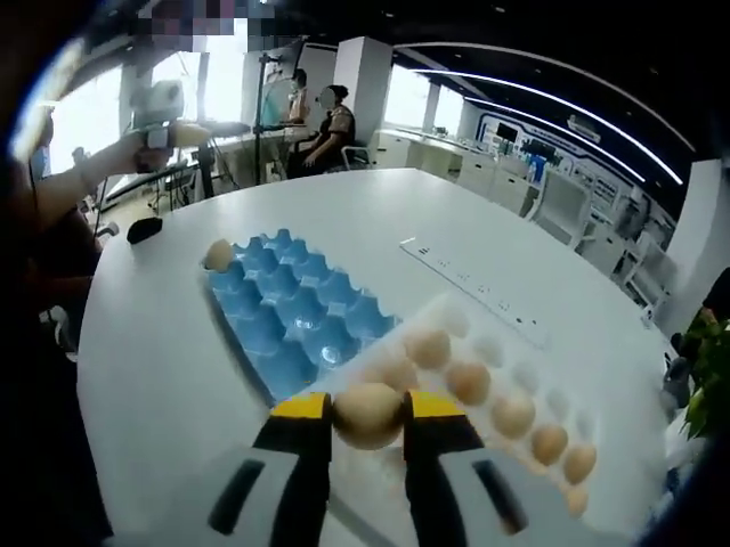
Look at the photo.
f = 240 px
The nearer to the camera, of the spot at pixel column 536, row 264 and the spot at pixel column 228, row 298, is the spot at pixel column 228, row 298.
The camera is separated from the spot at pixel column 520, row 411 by 14.7 cm.
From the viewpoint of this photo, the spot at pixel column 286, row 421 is 7.7 cm away.
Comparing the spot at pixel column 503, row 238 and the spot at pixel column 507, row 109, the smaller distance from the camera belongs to the spot at pixel column 503, row 238.
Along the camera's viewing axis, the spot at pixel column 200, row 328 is 22.0 cm out.
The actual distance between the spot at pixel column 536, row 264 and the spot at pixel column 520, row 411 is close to 42.7 cm.
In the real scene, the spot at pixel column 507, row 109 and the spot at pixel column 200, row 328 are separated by 788.8 cm, point to point.
